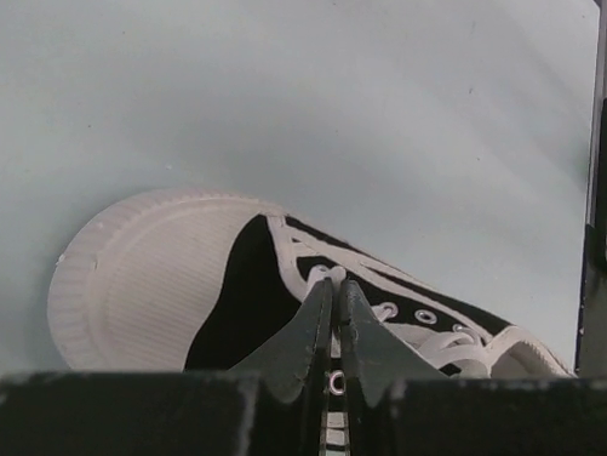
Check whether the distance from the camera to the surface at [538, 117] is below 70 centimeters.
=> Yes.
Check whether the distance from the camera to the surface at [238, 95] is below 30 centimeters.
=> Yes.
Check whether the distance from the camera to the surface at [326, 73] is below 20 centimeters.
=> No.
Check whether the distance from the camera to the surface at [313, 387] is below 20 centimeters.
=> Yes.
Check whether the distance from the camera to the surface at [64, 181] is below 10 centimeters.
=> No.
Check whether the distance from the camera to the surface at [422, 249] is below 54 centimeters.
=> Yes.
